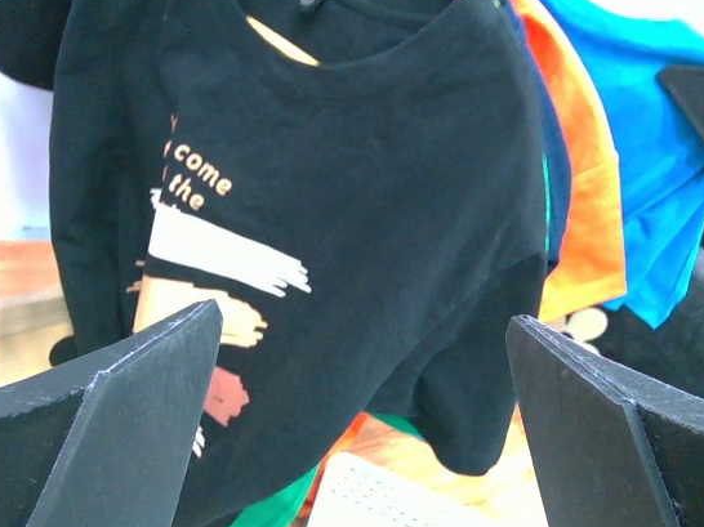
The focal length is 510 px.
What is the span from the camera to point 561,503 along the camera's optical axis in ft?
0.343

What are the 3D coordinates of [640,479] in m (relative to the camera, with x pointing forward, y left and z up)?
(0.075, -0.044, -0.033)

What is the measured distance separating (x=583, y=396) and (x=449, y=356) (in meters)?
0.215

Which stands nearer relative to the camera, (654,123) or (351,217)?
(351,217)

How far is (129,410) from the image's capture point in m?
0.095

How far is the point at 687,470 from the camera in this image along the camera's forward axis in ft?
0.210

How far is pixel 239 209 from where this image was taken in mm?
326

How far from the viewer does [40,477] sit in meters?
0.070

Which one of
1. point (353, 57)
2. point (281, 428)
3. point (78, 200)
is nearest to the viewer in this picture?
point (353, 57)

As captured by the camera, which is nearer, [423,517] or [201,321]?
[201,321]

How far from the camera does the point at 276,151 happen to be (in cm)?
30.9

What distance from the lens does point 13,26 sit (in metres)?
0.408

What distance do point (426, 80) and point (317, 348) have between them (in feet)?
0.531

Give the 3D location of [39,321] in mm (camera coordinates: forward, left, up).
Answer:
(524, 323, -60)

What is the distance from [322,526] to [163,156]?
1.264ft

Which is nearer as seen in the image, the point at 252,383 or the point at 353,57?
the point at 353,57

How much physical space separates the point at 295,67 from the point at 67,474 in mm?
257

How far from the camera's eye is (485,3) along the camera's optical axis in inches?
9.36

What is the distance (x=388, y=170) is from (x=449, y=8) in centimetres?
8.5

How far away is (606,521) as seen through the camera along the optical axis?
0.086 metres

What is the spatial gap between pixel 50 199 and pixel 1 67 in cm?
13.5

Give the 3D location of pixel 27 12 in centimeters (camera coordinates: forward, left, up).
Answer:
(40.3, 26.1, 20.3)

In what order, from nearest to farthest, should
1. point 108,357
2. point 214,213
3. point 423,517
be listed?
point 108,357 → point 214,213 → point 423,517
